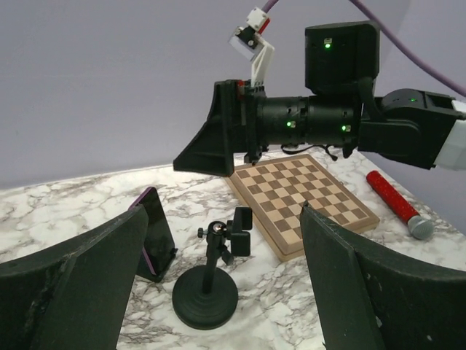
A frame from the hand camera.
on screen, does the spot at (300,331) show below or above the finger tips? below
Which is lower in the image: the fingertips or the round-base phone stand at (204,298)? the round-base phone stand at (204,298)
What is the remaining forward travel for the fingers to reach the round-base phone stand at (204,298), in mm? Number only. 68
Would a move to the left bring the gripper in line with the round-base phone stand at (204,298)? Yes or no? yes
